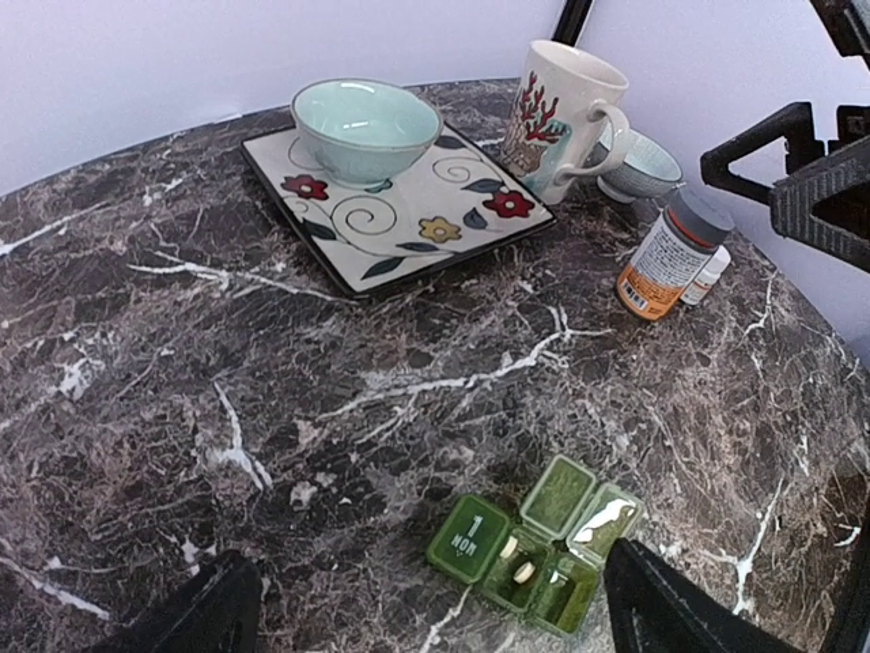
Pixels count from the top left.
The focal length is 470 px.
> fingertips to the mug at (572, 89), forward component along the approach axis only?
12.3 inches
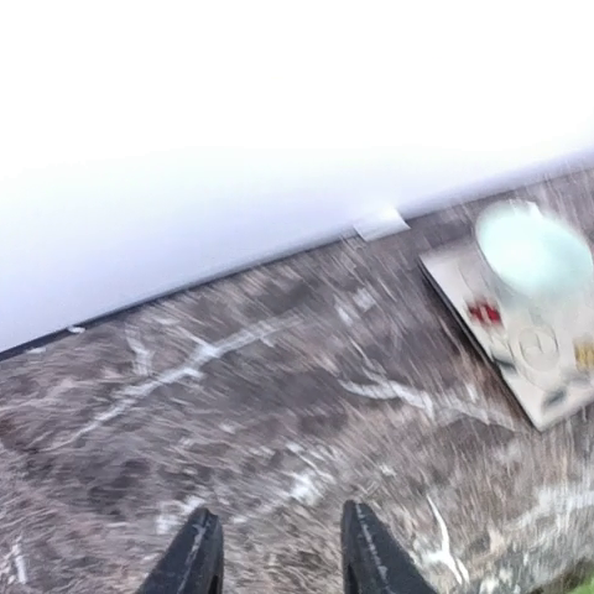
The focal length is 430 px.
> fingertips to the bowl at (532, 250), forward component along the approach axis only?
11.2 inches
